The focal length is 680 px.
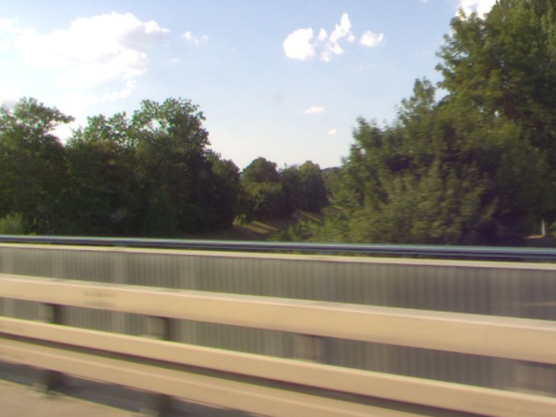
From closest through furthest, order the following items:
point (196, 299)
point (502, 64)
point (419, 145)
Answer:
point (196, 299) < point (419, 145) < point (502, 64)

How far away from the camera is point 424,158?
83.9 feet

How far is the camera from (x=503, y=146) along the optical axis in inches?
1057

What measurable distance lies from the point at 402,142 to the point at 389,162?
91 centimetres

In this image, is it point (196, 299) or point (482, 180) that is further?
point (482, 180)

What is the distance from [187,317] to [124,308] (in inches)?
33.1

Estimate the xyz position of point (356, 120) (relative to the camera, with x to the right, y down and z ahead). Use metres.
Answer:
(3.29, -3.55, 28.66)

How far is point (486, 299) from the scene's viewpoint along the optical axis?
13.3 ft

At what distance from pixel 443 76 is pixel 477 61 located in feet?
8.71

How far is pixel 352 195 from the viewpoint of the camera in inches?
1118

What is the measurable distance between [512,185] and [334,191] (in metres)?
7.41

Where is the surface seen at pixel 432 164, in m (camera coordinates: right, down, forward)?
(5.45, -1.52, 23.68)

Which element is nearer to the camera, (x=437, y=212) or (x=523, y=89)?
(x=437, y=212)

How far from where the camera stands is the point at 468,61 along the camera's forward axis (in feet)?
129

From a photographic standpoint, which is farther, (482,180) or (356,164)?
(356,164)

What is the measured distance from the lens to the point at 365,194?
26.1 metres

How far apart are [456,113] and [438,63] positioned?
40.5 feet

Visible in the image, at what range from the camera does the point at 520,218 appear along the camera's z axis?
25.5 m

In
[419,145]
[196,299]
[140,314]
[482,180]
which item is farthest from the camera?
[419,145]

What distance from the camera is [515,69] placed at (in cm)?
3782

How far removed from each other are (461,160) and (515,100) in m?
16.1

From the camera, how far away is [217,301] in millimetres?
4216

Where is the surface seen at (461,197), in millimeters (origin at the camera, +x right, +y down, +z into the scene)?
(6598, -383, 23925)
